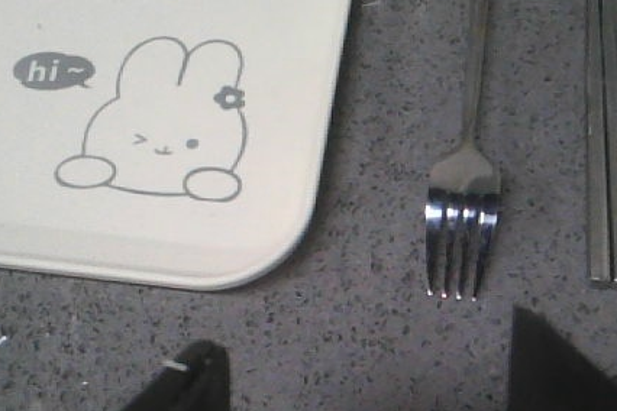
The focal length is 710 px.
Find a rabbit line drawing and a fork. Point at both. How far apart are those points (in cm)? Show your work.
Rabbit line drawing: at (168, 136), depth: about 26.6 cm
Fork: at (465, 183), depth: about 24.6 cm
Difference across the image: about 10.9 cm
Depth difference = 26.6 - 24.6 = 2.0 cm
Straight-line distance = sqrt(difference across the image^2 + depth difference^2) = sqrt(10.9^2 + 2.0^2) = 11.1 cm
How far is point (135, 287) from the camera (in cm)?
24.0
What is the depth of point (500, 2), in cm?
29.0
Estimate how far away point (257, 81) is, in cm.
27.5
